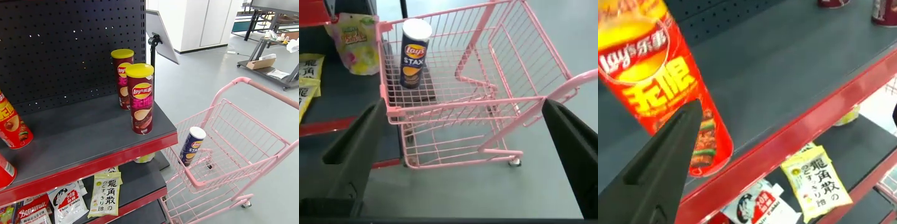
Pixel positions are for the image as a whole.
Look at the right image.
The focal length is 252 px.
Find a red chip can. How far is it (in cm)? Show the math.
Pixel: (651, 78)
Opposite edges: (612, 90), (678, 27)
Apparent span = √((678 − 612)² + (90 − 27)²) = 91 px
Real span ≈ 7.0 cm
Distance from the camera = focal length × real span ÷ apparent span = 252 × 7.0 ÷ 91 = 19.4 cm
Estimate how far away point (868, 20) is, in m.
0.448
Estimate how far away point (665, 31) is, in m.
0.186
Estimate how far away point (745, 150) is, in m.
0.298
